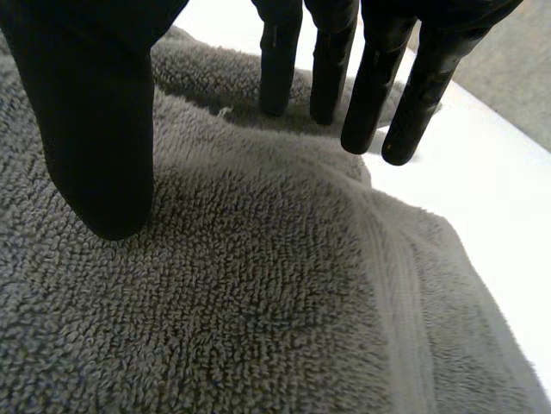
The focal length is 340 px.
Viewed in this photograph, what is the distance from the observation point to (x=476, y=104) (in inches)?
21.94

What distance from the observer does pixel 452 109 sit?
1.613ft

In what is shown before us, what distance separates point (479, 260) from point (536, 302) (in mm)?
47

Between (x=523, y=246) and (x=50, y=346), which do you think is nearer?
(x=50, y=346)

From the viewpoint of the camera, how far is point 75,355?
0.100 metres

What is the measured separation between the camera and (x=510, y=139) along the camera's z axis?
1.586ft

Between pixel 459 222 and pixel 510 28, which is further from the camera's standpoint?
pixel 510 28

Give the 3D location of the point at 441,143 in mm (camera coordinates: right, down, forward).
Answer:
(191, -69, 383)

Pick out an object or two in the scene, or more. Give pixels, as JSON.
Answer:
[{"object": "towel", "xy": [257, 302]}]

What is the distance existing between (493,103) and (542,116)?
3.17 inches

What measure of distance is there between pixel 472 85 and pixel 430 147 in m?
0.345

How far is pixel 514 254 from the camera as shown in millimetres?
279

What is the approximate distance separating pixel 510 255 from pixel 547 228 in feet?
0.285

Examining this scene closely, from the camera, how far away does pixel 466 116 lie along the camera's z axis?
487 mm

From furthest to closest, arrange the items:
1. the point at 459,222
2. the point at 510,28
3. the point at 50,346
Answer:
the point at 510,28
the point at 459,222
the point at 50,346

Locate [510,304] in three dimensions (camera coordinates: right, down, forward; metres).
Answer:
(0.167, 0.071, 0.236)

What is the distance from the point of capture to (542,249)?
297mm

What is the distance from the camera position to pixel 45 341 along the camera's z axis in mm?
100
